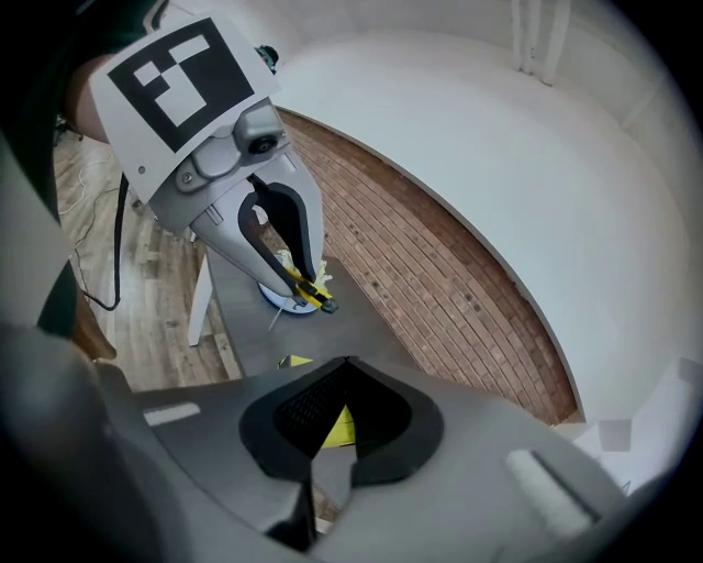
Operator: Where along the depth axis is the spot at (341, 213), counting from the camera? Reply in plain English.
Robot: Roughly 114.1 cm from the viewpoint.
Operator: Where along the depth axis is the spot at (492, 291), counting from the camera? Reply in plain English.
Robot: Roughly 70.0 cm from the viewpoint.
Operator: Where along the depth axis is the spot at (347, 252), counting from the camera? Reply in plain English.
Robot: Roughly 111.2 cm from the viewpoint.
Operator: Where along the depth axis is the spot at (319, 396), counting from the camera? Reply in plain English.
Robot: Roughly 6.8 cm from the viewpoint.
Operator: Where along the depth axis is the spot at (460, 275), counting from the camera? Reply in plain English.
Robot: Roughly 78.3 cm from the viewpoint.
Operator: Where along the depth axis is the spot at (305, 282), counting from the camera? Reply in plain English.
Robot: Roughly 15.5 cm from the viewpoint.
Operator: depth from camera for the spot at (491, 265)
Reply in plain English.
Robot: About 70.4 cm.
